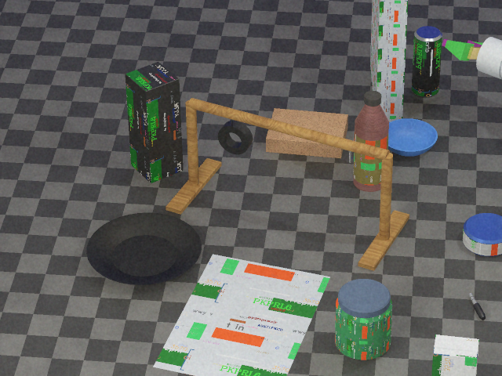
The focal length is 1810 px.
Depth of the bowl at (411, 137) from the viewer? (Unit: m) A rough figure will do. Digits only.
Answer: 3.4
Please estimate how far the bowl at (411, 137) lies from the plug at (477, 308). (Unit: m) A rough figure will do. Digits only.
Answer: 0.5
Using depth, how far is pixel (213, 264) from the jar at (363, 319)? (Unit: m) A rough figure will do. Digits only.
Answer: 0.4
